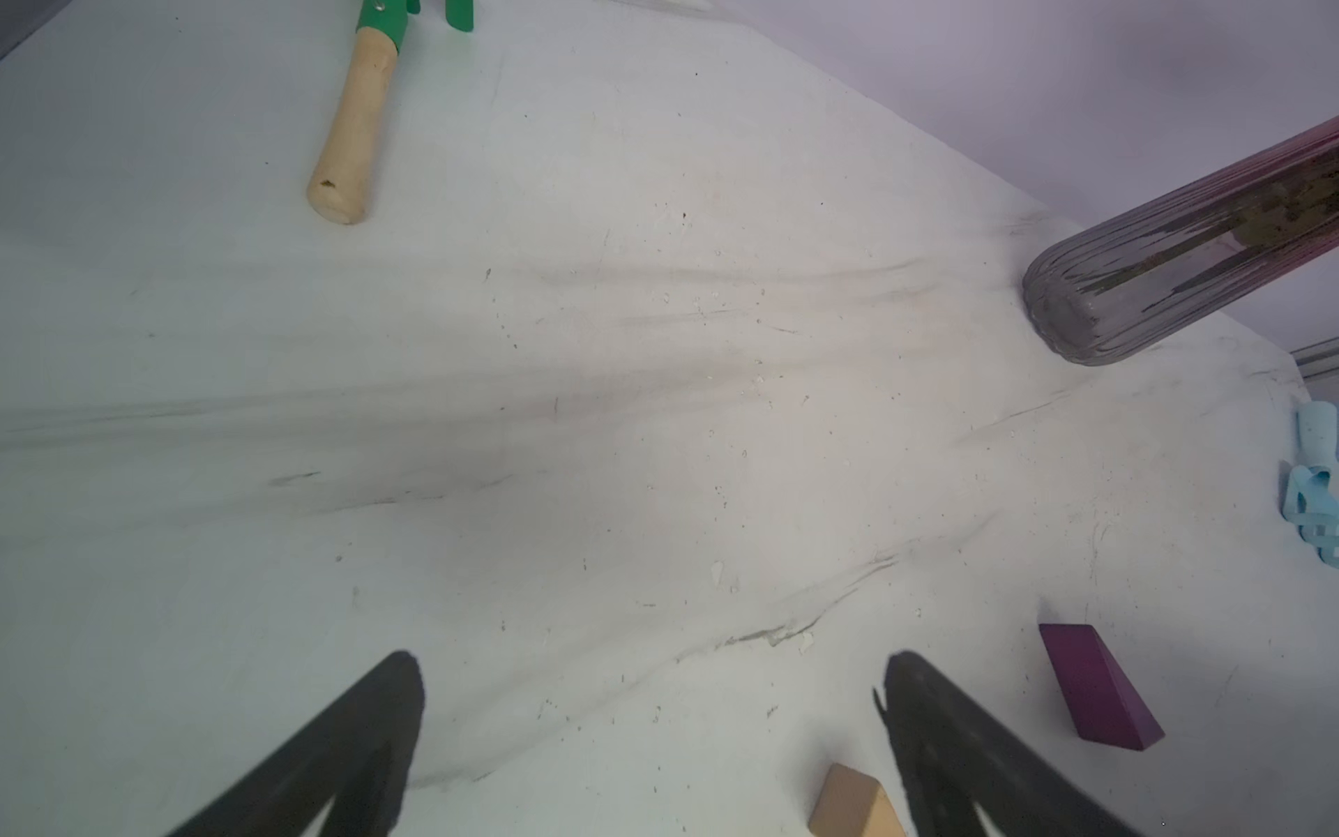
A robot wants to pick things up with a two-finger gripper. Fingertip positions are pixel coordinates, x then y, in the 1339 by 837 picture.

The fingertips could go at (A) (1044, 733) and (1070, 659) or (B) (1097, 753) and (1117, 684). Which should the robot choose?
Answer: B

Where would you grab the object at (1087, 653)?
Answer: [[1043, 617], [1137, 764]]

